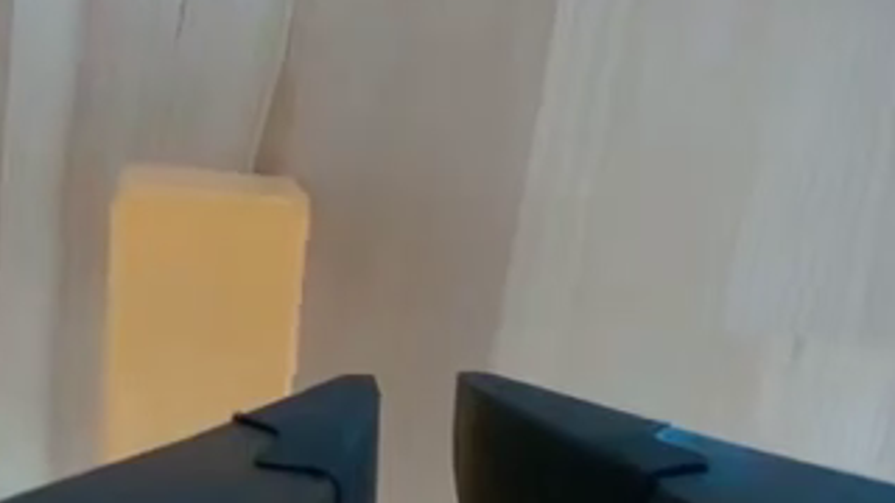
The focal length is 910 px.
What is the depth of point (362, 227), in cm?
17.2
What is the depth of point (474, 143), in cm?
17.2
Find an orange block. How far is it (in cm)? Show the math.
Location: (205, 224)
Opposite edges: (108, 311), (298, 324)
Apparent size = sqrt((298 - 108)**2 + (324 - 311)**2) = 190 px
Real size ~ 3.2 cm
Distance = focal length * real size / apparent size = 910 * 3.2 / 190 = 15.3 cm
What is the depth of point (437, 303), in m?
0.18
